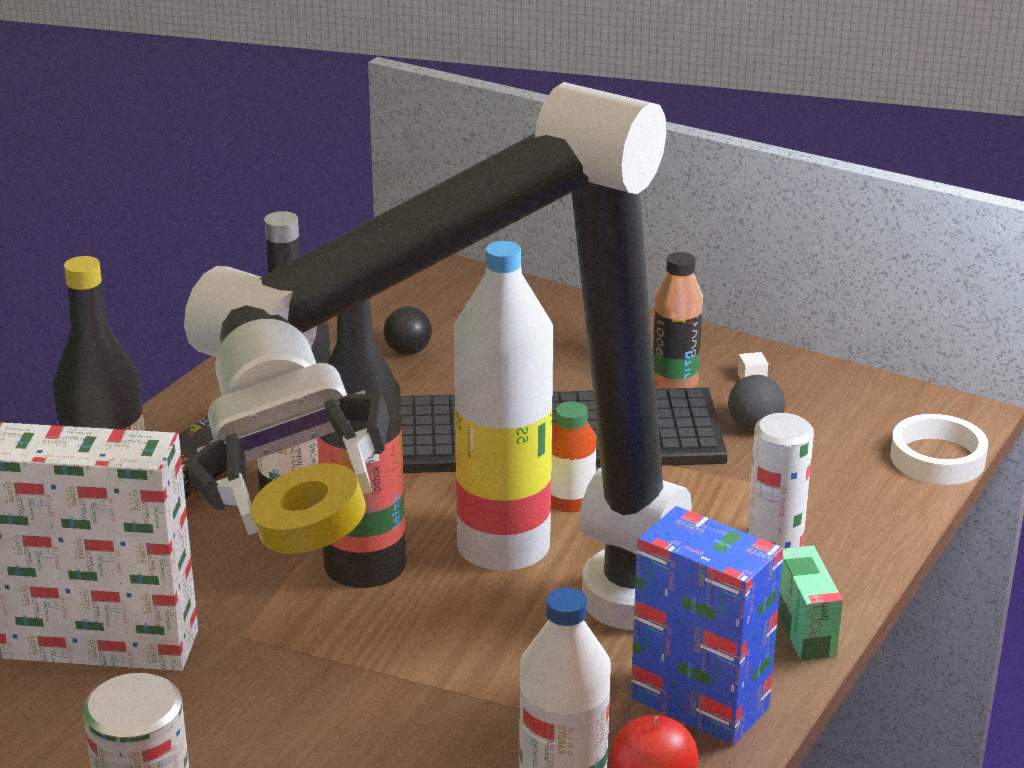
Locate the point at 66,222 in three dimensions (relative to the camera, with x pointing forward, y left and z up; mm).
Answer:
(3985, 895, 324)

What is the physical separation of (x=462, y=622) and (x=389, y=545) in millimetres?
99

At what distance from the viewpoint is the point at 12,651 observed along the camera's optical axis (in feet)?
5.64

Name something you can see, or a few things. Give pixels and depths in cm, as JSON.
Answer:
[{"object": "box", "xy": [705, 623], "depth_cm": 158.8}, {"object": "ball", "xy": [755, 400], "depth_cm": 200.8}]

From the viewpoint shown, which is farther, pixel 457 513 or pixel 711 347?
pixel 711 347

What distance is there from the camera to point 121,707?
1.50 metres

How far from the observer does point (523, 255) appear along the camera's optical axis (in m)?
2.33

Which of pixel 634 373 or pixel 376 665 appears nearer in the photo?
pixel 634 373

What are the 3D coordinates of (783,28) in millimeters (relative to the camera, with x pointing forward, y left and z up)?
(4489, -614, 804)

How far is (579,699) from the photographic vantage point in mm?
1476

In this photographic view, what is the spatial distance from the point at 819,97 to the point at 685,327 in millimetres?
2598

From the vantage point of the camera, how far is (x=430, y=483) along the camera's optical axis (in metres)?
1.96

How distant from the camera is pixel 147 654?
1704 mm

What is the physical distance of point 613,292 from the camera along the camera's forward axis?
1.55 m

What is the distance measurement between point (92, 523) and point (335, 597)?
0.26 meters

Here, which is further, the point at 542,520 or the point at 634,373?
the point at 542,520

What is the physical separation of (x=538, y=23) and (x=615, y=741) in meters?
3.26

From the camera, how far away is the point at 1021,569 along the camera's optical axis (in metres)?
2.98
